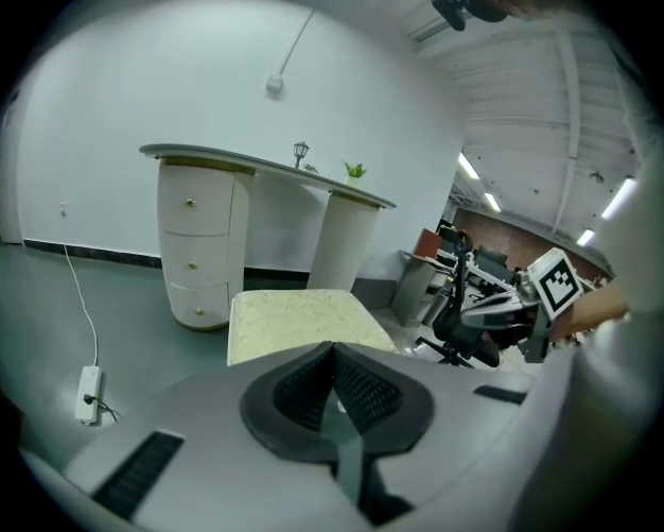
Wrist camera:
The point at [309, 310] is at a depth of 382 millimetres.
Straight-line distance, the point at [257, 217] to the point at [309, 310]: 847 millimetres.
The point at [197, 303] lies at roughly 552 millimetres from the camera.
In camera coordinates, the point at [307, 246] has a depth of 1210 millimetres.
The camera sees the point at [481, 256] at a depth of 2934 millimetres.
